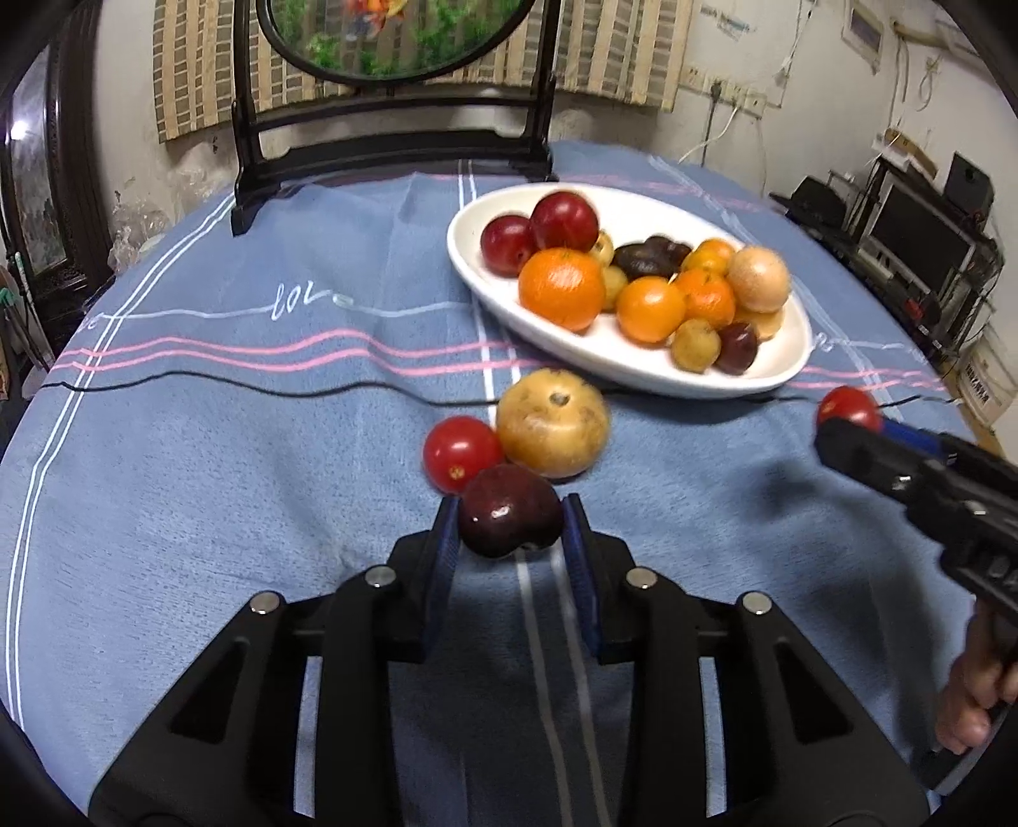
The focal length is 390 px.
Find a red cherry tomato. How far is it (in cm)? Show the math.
Pixel: (461, 446)
Endpoints: (426, 474), (490, 428)
Size in pixels = sqrt((490 - 426)^2 + (474 - 428)^2) = 79 px
True size: about 2.9 cm
Depth = focal length * true size / size in pixels = 390 * 2.9 / 79 = 14.3 cm
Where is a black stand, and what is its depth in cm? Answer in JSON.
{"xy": [528, 156], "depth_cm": 39.8}
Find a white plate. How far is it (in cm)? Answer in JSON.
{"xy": [630, 216], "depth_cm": 31.6}
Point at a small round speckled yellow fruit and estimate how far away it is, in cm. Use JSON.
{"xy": [698, 343], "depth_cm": 18.2}
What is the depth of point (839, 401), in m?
0.103
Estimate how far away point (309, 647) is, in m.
0.064
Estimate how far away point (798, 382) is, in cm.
21.2
